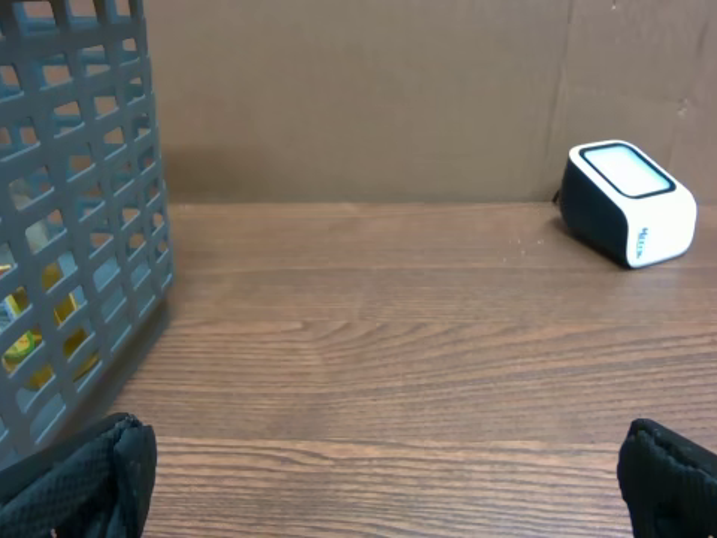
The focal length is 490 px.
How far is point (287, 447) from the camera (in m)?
0.30
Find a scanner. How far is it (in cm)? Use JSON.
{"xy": [629, 224], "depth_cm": 44.2}
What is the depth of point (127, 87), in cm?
30.2
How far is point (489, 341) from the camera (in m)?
0.38
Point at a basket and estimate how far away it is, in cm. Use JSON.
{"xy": [94, 224], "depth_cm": 27.5}
